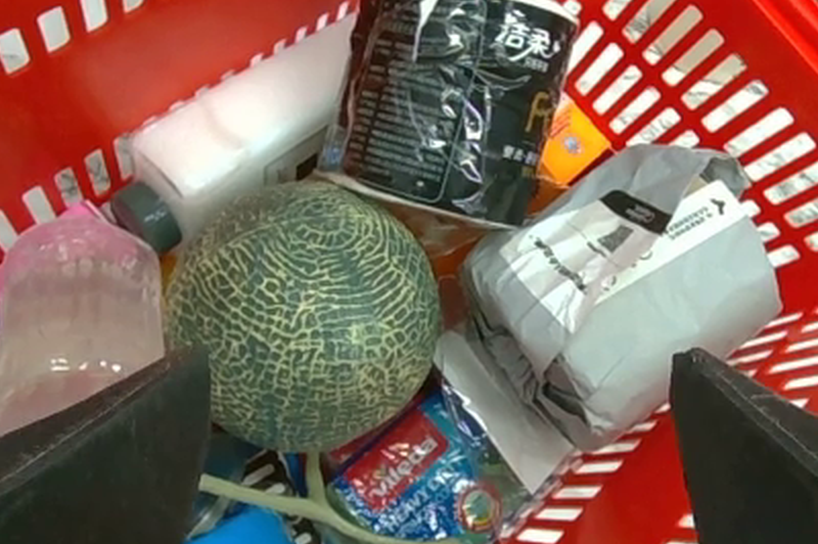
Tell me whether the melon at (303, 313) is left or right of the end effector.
Left
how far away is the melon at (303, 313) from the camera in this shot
Approximately 12.2 inches
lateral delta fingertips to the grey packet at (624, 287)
Right by 2.8 inches
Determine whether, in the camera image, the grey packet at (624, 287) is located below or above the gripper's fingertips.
Above
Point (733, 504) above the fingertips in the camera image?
No
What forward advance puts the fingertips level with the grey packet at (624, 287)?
Approximately 5.3 inches
